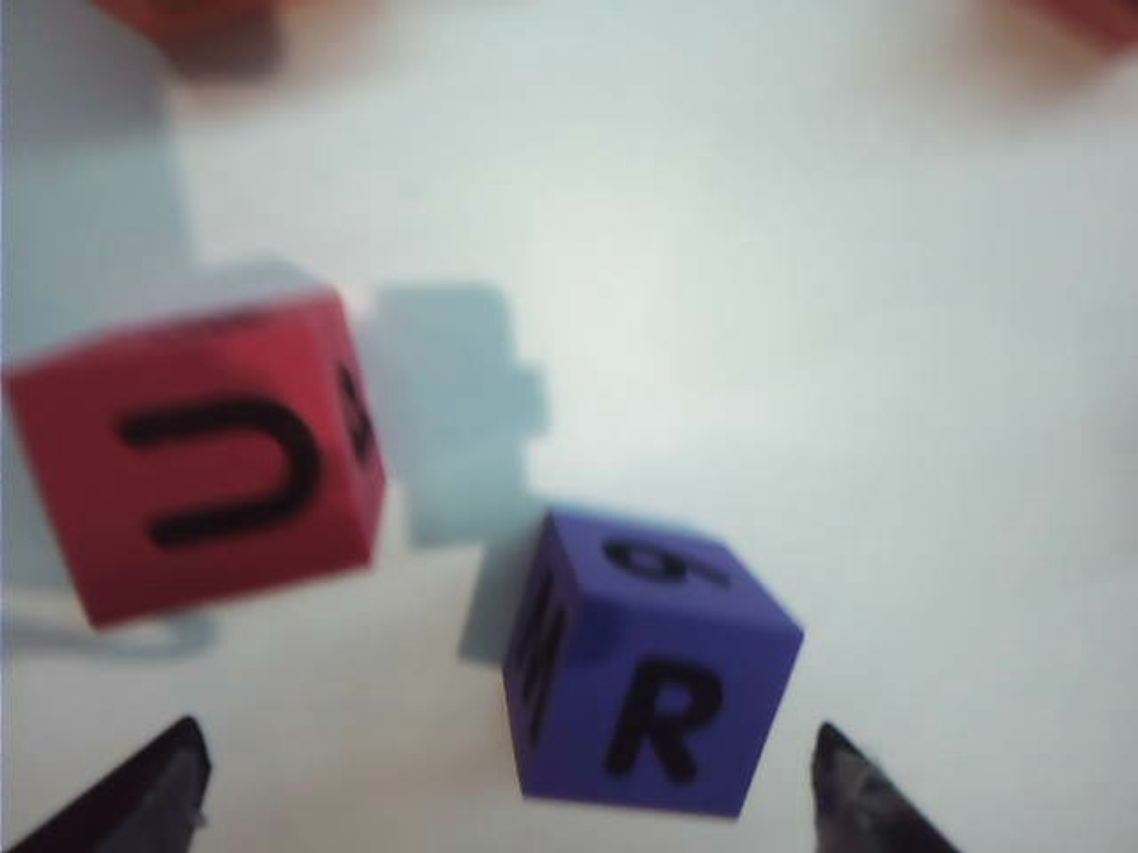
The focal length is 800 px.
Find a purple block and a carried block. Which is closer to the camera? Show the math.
Purple block: pixel (649, 658), depth ≈ 16.4 cm
Carried block: pixel (203, 452), depth ≈ 14.2 cm
Depths: 14.2 < 16.4
Closer to the camera: carried block
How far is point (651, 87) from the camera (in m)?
0.192
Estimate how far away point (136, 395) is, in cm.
13.7
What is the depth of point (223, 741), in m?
0.214
